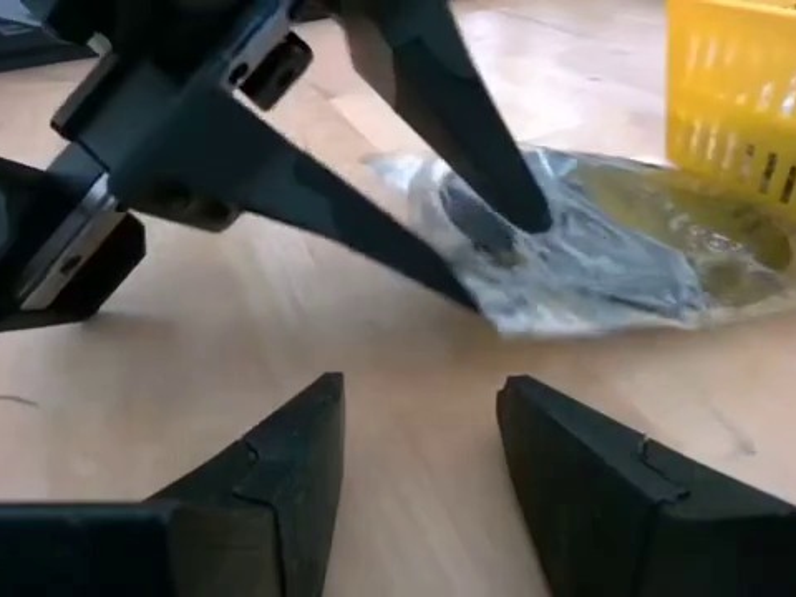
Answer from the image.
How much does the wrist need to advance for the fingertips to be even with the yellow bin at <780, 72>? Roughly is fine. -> 6 cm.
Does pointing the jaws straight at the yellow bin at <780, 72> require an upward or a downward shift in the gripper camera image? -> Up.
